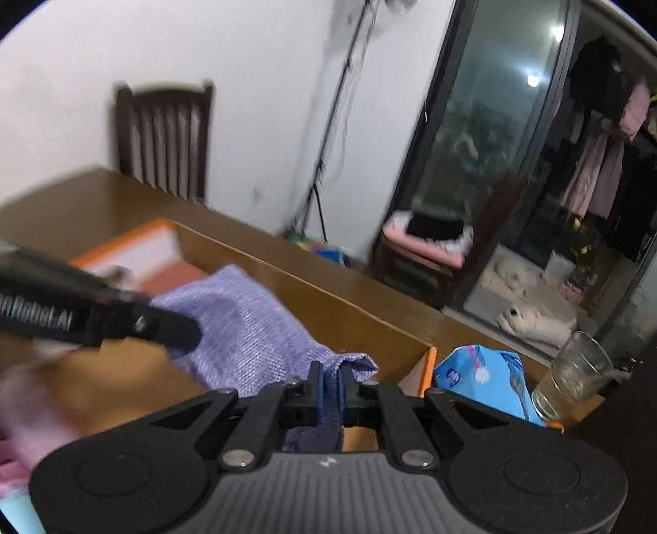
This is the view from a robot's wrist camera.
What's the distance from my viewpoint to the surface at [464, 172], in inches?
approximately 59.1 inches
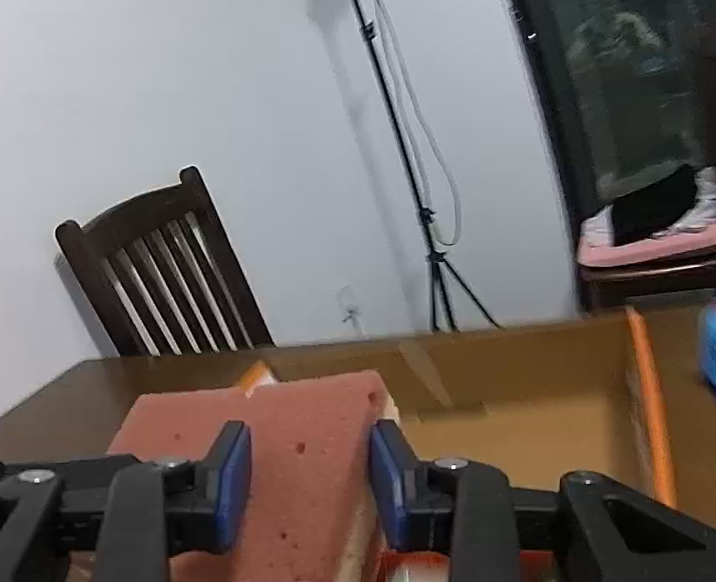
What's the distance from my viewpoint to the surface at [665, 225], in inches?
approximately 55.6 inches
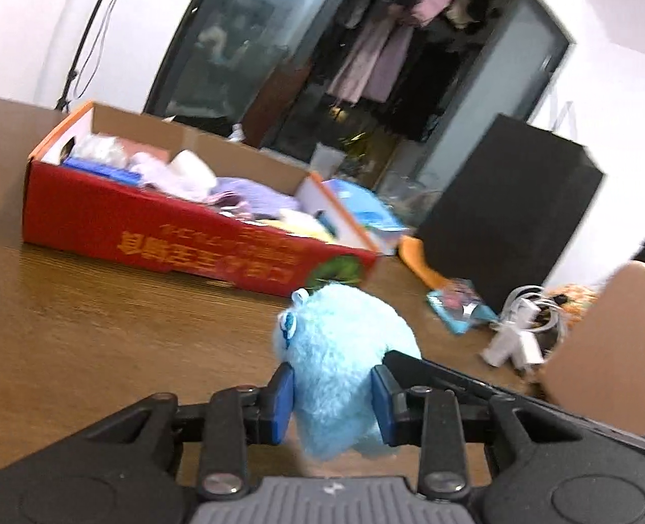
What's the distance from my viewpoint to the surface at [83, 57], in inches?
approximately 50.8 inches
